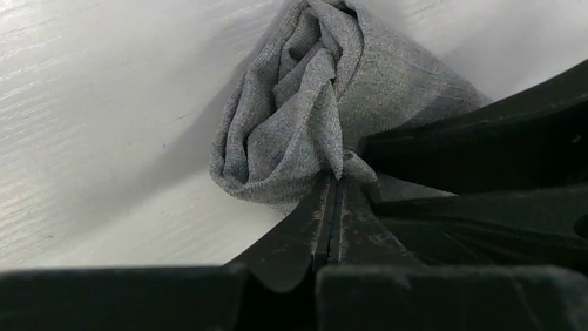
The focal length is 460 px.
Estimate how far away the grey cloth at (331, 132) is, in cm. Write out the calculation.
Physical span ~ 7.4 cm
Opposite edges: (278, 207), (400, 37)
Span in pixels = sqrt((400 - 278)**2 + (207 - 37)**2) = 209 px
Distance = focal length * physical span / span in pixels = 460 * 7.4 / 209 = 16.3 cm
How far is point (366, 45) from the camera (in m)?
0.155
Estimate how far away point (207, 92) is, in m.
0.157
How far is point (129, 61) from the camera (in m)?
0.142
